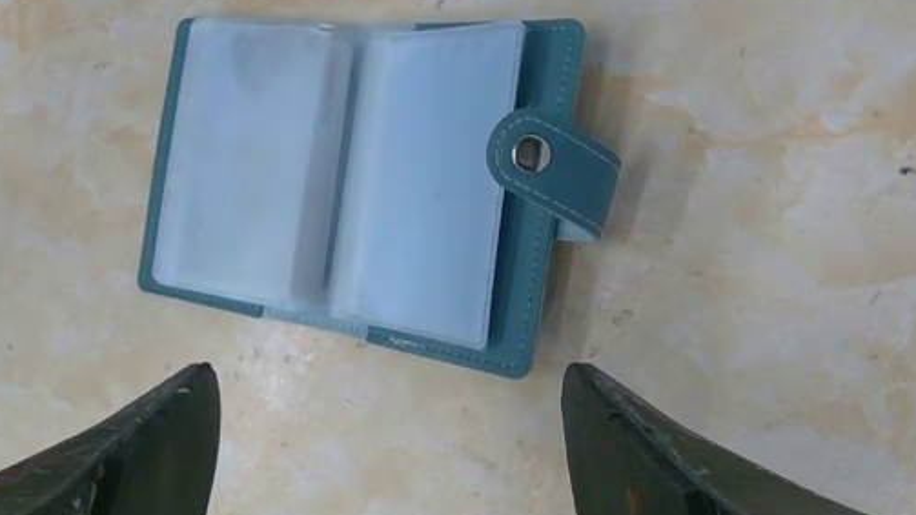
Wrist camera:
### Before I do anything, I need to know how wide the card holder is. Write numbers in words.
Ten centimetres.

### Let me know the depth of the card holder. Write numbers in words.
Twenty-five centimetres.

